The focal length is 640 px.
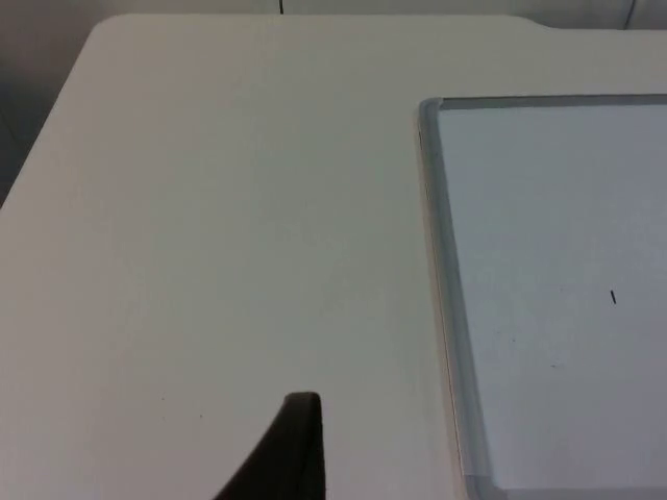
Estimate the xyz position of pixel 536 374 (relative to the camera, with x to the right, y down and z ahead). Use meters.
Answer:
(0.131, 0.075, 0.423)

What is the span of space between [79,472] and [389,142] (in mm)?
366

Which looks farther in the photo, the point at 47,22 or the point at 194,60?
the point at 47,22

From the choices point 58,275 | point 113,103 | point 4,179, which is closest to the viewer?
point 58,275

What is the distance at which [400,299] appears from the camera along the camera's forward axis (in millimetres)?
465

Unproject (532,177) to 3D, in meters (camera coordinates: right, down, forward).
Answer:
(0.165, -0.071, 0.547)

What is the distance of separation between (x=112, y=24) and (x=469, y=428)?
0.590 metres

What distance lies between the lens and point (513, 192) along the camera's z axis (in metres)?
0.535

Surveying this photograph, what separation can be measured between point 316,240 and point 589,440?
239mm

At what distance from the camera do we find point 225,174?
55.4cm

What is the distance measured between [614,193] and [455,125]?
151 millimetres

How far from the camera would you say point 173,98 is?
0.627 m

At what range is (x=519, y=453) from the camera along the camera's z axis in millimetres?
388

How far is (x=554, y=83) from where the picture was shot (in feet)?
2.080

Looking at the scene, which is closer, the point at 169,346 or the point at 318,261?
the point at 169,346

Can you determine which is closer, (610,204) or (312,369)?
(312,369)

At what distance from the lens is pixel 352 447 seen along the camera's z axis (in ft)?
1.288

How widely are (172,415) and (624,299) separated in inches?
12.69

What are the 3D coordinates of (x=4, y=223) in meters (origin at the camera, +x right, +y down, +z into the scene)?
(-0.266, -0.030, 0.515)

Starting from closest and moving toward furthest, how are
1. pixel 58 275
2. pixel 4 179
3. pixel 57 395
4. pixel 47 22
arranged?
1. pixel 57 395
2. pixel 58 275
3. pixel 47 22
4. pixel 4 179

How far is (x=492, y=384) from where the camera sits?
419 millimetres

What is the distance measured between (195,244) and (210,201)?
4.8 cm

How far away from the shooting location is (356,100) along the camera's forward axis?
0.622 metres
